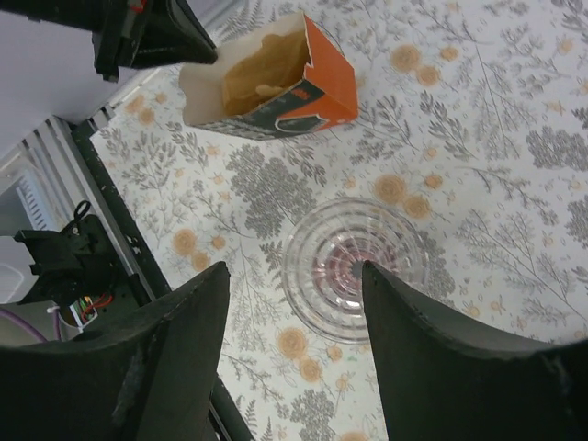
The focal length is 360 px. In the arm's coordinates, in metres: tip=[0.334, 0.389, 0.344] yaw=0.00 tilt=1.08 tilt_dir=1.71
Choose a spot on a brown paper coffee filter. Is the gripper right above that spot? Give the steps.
Brown paper coffee filter: pixel (274, 68)
Spot straight below the gripper: (361, 286)
Error right in the picture: about -0.055 m
Error up in the picture: about 0.194 m
Picture right, in the arm's axes = (cos(yaw), sin(yaw)) = (cos(0.00), sin(0.00)) = (1.000, 0.000)
Picture up, in the arm's axes = (-sin(yaw), cos(yaw)) = (0.000, 1.000)
Move = error right * picture right + error up * picture up = -0.055 * (1.000, 0.000) + 0.194 * (0.000, 1.000) = (-0.055, 0.194) m
Target = tip + move = (0.334, 0.389) + (-0.055, 0.194) = (0.279, 0.583) m
Length of the move = sqrt((-0.055)^2 + 0.194^2) = 0.202 m
Lined up (within 0.02 m)? 0.202 >= 0.02, so no
